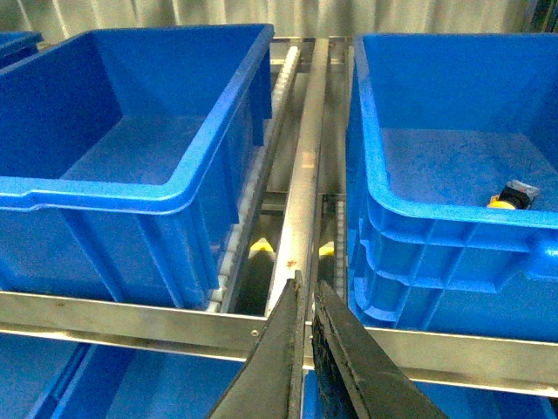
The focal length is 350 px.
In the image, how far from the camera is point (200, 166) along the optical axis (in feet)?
0.920

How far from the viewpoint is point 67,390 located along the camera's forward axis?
640mm

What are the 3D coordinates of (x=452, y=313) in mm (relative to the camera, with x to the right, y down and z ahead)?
(150, 86, 296)

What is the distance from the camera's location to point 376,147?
287mm

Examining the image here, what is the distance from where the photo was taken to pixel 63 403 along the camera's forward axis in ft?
2.055

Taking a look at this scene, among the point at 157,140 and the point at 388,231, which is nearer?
the point at 388,231

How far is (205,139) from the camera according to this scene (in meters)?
0.306

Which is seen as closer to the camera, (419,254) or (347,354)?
(347,354)

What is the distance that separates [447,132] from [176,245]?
1.842 ft

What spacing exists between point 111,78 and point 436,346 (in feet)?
2.353

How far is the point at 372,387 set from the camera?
0.064 metres

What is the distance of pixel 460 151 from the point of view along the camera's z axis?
59.1 centimetres

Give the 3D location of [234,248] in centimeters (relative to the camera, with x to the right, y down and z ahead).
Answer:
(-5.5, 4.4, 44.2)

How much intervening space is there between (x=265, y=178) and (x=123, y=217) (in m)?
0.331

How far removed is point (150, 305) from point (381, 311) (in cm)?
22.5

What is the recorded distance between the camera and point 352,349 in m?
0.072

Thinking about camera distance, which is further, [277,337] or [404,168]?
[404,168]

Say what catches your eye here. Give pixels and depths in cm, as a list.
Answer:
- yellow-capped button [511,197]: 43.9 cm
